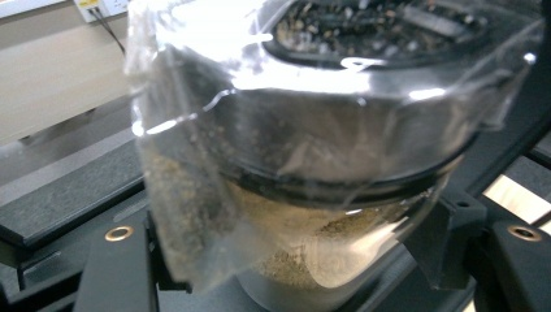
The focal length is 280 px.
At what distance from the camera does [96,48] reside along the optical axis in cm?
164.9

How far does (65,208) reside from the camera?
1364 millimetres

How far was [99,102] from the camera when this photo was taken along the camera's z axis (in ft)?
5.95

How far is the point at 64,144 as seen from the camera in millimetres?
1648

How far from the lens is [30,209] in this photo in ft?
4.50

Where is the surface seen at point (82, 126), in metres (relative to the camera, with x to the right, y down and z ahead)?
(-1.206, -0.184, 1.747)

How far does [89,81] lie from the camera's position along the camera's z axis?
1.71 metres

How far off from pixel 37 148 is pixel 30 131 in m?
0.10

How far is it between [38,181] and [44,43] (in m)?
0.73

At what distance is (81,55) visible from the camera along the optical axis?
1612 mm

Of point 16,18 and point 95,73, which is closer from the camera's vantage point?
point 16,18

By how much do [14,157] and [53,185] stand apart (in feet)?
1.26

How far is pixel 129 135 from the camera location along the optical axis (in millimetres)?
1668

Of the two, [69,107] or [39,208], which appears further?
[69,107]

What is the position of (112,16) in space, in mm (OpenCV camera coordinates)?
(-940, -805, 1609)

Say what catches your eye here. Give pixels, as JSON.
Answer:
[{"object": "jar", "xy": [306, 161]}]

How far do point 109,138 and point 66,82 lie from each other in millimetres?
401
